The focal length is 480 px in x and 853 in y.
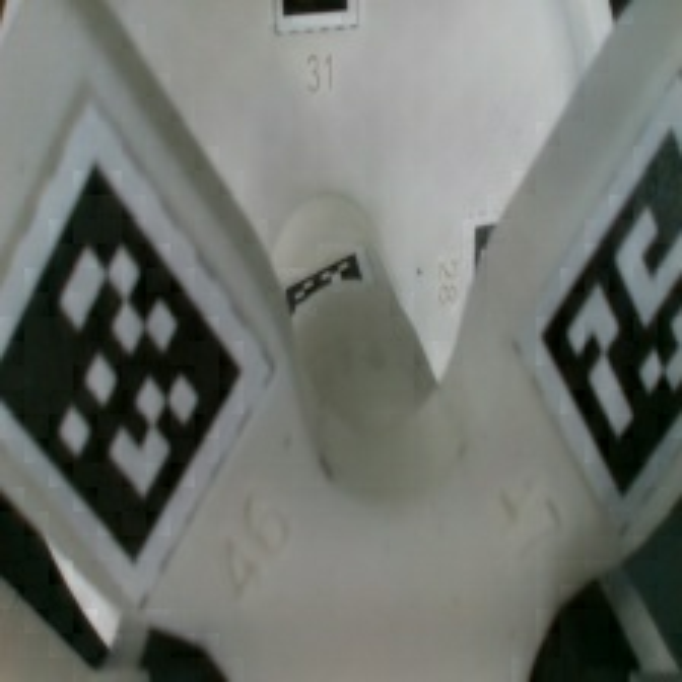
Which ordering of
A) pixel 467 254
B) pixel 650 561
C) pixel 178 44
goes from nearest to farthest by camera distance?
pixel 178 44, pixel 467 254, pixel 650 561

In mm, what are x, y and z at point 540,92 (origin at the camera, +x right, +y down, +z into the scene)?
(65, -45, 161)

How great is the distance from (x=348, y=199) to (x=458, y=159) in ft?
0.124

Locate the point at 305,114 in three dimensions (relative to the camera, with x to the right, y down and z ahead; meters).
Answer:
(-0.013, -0.040, 0.154)

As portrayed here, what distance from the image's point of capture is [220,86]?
0.496 ft

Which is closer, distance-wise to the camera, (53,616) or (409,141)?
(409,141)

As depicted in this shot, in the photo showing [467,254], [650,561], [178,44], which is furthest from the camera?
[650,561]

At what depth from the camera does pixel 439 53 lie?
6.08 inches

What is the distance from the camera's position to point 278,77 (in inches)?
5.96

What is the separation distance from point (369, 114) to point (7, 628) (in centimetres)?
16.0

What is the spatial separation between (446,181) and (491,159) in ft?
0.053

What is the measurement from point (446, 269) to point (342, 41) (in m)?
0.056

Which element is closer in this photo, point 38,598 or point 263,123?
point 263,123

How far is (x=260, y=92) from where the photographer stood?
15.2cm

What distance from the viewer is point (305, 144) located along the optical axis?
0.156 meters

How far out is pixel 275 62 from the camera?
151 millimetres

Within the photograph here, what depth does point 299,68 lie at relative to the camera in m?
0.152

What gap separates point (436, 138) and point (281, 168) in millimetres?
52

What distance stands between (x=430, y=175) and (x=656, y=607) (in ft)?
0.556

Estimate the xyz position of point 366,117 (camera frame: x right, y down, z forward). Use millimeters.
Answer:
(7, -40, 156)

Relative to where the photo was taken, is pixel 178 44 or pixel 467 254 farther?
pixel 467 254

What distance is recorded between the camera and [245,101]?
15.2 centimetres

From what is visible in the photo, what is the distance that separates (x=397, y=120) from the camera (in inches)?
6.18
